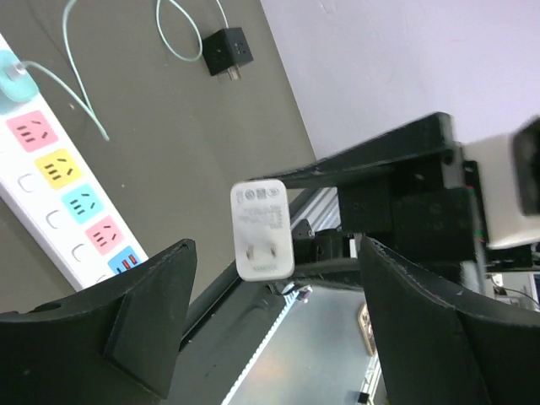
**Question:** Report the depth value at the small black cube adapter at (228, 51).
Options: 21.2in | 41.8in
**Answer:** 21.2in

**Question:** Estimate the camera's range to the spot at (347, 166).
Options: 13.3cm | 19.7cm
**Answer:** 19.7cm

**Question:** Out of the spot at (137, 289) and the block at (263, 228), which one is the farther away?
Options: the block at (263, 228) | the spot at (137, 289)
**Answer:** the block at (263, 228)

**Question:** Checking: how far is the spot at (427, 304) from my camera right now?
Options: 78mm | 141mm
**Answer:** 78mm

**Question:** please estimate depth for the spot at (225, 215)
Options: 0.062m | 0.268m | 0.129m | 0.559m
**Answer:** 0.559m

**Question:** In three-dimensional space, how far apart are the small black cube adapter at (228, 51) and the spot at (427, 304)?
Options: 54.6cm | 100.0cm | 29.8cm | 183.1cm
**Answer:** 54.6cm

